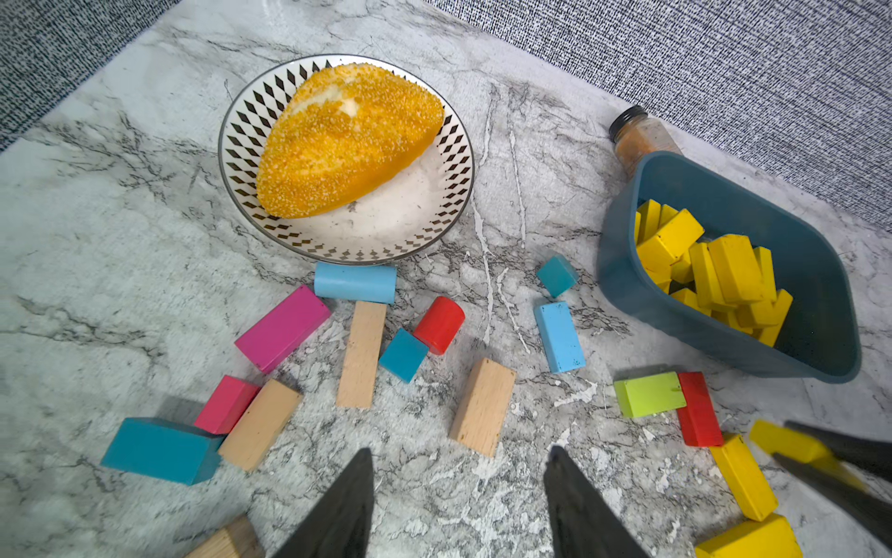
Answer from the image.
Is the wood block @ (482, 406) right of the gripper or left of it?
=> In the photo, the wood block @ (482, 406) is found to the right of the gripper.
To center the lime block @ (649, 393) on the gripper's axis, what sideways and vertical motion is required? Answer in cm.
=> The alignment correction needed for the lime block @ (649, 393) in the gripper's own frame is 17.0 cm right and 11.5 cm down.
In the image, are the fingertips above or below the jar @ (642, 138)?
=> The fingertips appear below the jar @ (642, 138) in the image.
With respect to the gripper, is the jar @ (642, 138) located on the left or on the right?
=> The lateral correction needed for the jar @ (642, 138) is to the right.
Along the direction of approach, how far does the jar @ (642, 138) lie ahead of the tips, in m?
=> Counting only the direction the gripper points, the jar @ (642, 138) is ahead of the jaw tips by 0.317 m.
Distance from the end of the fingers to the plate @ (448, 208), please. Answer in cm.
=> The gap from the gripper tips to the plate @ (448, 208) is around 21.3 cm.
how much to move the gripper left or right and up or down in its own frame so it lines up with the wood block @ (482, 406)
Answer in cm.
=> To line the gripper up with the wood block @ (482, 406) in its own frame, it should move 1.9 cm right and 8.7 cm down.
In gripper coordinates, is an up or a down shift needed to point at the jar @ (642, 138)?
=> In gripper coordinates, pointing straight at the jar @ (642, 138) requires the gripper to move up.
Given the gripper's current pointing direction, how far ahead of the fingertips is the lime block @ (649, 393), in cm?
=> The forward distance from the fingertips along the tool axis to the lime block @ (649, 393) is 14.1 cm.
